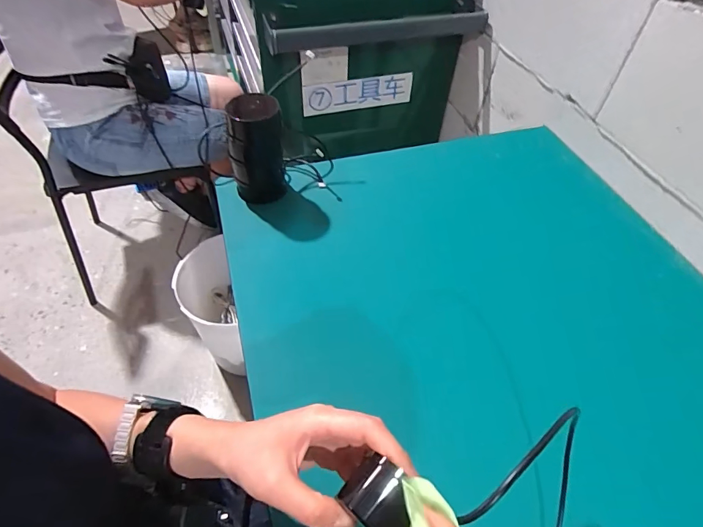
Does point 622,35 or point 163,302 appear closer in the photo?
point 622,35

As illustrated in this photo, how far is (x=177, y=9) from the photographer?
231.4cm

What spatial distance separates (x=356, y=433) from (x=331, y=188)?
1.505 ft

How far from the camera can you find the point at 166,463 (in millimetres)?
320

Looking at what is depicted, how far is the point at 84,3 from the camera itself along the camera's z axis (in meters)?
0.94

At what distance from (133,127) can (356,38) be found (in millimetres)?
594

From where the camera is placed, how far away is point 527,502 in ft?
1.30

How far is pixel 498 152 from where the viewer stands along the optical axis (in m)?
0.70

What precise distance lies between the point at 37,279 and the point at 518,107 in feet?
5.19

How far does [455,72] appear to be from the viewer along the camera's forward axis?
40.39 inches

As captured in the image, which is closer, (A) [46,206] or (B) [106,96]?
(B) [106,96]

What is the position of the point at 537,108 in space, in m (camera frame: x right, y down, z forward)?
(0.359, -0.299, 0.821)

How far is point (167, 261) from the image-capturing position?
4.955ft

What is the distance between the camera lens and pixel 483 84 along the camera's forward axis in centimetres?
96.4

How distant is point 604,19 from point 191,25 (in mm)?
2428

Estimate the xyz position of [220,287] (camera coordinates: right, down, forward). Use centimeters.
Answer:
(-38.7, 6.9, 125.9)

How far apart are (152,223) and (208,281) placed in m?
0.59

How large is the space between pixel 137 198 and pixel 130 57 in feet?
2.44

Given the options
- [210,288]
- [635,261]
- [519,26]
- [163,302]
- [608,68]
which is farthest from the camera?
[163,302]

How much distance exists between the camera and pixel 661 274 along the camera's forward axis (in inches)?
22.55

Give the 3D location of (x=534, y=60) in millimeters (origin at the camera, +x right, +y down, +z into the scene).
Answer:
(345, -383, 805)

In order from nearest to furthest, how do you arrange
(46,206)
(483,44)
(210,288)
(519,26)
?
(519,26) < (483,44) < (210,288) < (46,206)

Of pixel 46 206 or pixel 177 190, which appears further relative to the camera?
pixel 46 206
